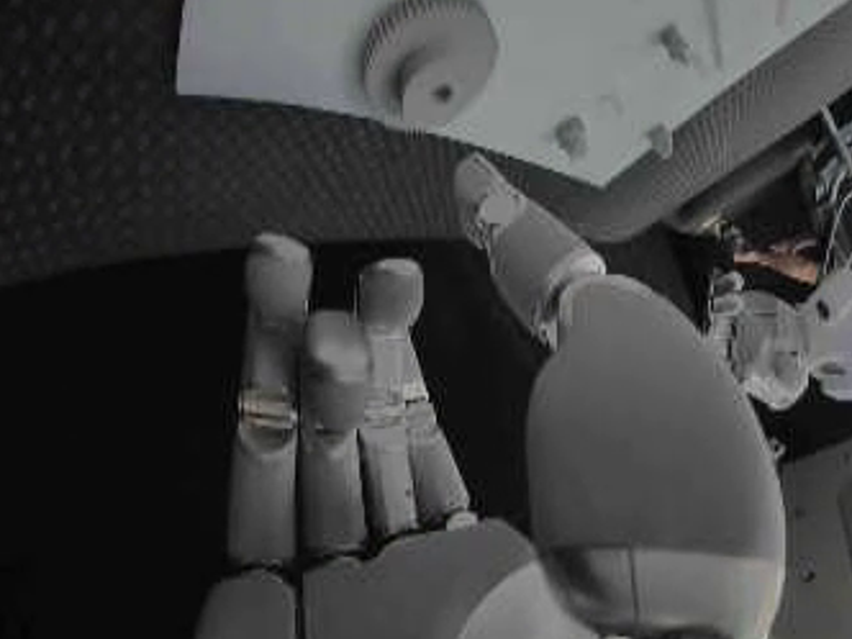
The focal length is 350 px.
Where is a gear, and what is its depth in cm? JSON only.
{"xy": [424, 52], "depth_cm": 11.5}
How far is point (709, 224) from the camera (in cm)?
137.0
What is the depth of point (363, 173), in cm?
19.3
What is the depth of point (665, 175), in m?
0.453
